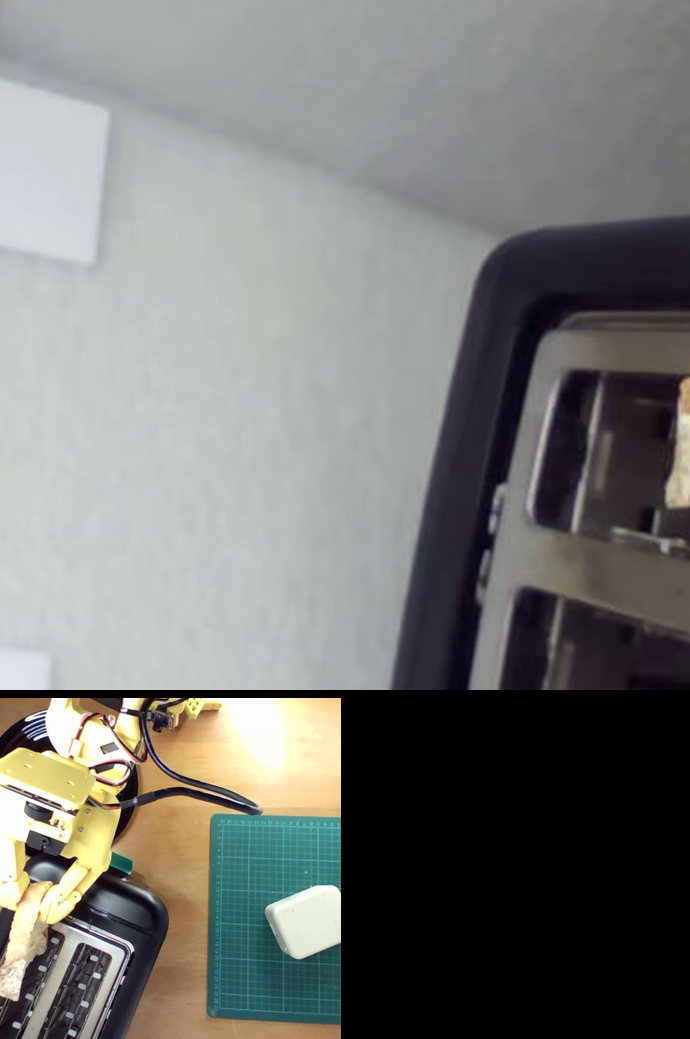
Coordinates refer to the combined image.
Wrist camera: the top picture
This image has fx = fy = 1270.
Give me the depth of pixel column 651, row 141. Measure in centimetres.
Depth: 56.6cm.
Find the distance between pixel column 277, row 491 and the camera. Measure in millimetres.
Somewhere near 546mm.
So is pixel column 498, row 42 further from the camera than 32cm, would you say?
yes
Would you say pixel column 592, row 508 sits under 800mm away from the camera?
yes
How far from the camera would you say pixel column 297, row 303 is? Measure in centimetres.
That's 58.1cm.
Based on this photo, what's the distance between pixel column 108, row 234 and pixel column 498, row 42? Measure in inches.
Roughly 7.1in in a straight line.
